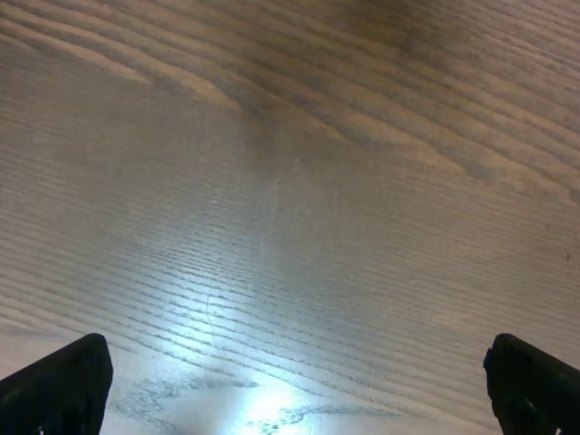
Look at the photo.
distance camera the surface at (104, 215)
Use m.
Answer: 0.261 meters
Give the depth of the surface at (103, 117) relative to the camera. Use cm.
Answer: 25.5 centimeters
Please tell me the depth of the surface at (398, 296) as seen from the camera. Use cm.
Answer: 27.9 centimeters
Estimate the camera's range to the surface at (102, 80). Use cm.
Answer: 25.3 centimeters
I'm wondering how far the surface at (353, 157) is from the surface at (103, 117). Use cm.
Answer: 16.6 centimeters
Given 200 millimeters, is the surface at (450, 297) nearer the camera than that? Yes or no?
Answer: no
